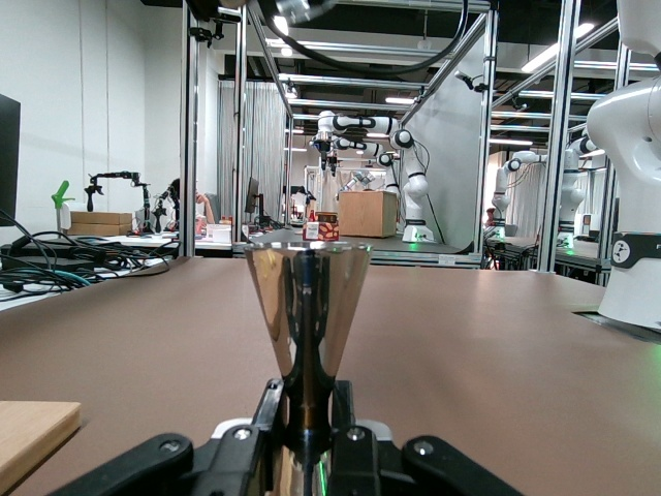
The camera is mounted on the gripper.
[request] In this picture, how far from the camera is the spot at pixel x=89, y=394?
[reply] 33.4 cm
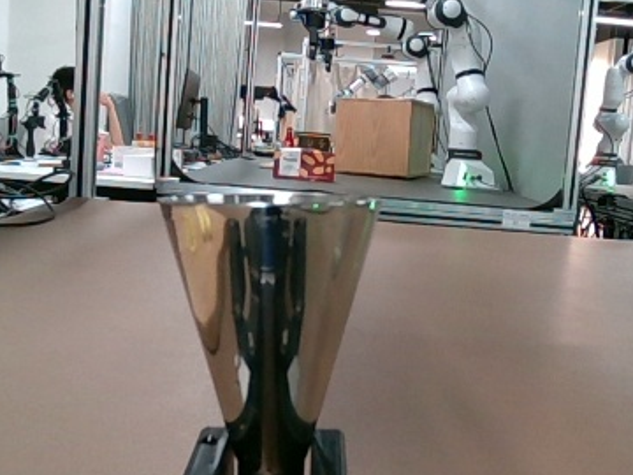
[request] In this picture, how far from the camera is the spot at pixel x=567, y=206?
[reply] 192.2 cm
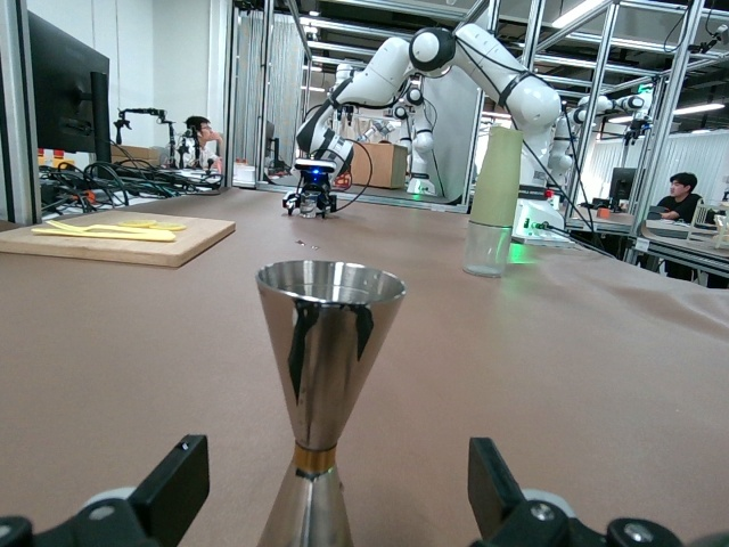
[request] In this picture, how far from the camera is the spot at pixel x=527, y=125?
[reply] 110.2 cm
